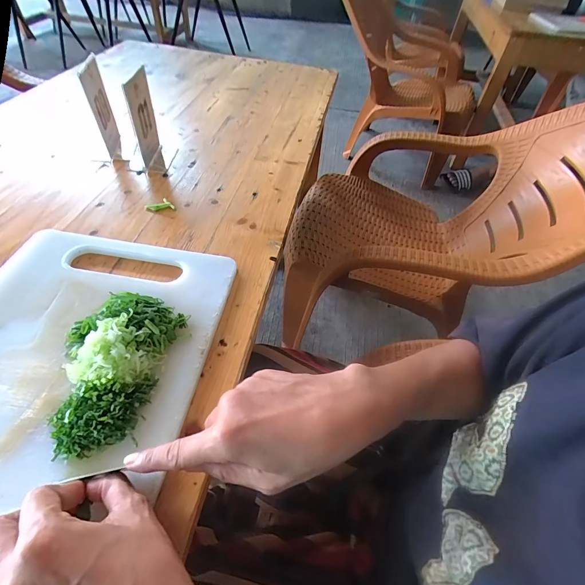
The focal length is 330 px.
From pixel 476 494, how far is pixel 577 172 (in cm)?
76.7

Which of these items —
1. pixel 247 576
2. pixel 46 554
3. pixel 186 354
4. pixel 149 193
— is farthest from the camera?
pixel 149 193

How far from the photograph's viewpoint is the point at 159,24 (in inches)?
84.47

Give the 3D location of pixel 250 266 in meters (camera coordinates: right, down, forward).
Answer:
(-0.052, -0.032, 0.410)

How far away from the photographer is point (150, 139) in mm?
511

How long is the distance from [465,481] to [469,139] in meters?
0.915

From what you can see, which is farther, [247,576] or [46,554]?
[247,576]

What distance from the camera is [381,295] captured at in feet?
2.610

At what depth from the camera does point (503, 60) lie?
131.9 cm

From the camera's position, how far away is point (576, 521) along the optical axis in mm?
174

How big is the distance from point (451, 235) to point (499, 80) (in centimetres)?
98.6

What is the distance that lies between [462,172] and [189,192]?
1.420m

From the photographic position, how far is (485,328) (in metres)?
0.300

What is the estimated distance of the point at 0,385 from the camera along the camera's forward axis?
0.285 meters

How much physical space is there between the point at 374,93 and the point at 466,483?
5.662ft

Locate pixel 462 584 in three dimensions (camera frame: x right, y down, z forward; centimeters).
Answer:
(10.5, 18.0, 20.7)

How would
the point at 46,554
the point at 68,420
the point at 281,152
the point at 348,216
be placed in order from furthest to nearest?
the point at 348,216, the point at 281,152, the point at 68,420, the point at 46,554

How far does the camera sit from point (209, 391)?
11.92 inches

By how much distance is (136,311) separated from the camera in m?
0.316

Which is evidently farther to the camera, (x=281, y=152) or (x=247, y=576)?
(x=281, y=152)

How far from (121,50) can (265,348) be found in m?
0.849

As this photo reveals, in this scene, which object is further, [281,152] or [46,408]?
[281,152]

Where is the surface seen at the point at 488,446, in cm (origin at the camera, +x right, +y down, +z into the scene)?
(13.7, 10.8, 23.3)
